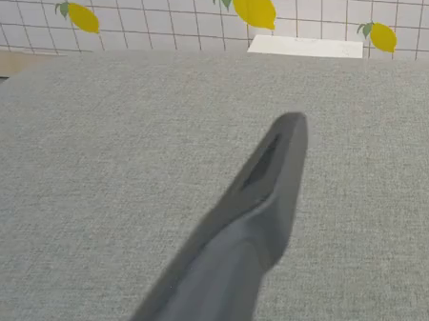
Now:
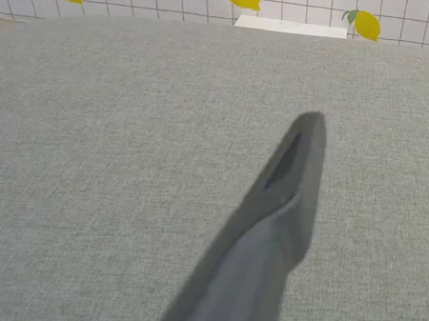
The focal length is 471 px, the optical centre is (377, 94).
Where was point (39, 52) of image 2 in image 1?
[57, 95]
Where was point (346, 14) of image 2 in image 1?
[361, 27]
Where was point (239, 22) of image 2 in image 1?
[255, 43]
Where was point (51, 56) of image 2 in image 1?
[69, 98]
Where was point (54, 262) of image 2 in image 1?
out of view
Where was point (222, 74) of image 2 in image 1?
[242, 107]
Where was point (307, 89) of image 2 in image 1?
[330, 117]
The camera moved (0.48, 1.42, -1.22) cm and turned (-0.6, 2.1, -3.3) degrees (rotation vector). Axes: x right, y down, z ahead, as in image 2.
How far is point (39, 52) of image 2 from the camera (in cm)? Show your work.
Match in image 1: (57, 95)
Lens distortion: too large to triangulate
Depth ≈ 34.3 cm
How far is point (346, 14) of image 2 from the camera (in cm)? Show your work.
Match in image 1: (361, 27)
Lens distortion: small
Corrected for the turn = (361, 27) rotated by (0.6, -2.1, 3.3) degrees = (348, 21)
Parallax in y = 21 - 14 = 7 px, too small to triangulate
Depth ≈ 87.6 cm
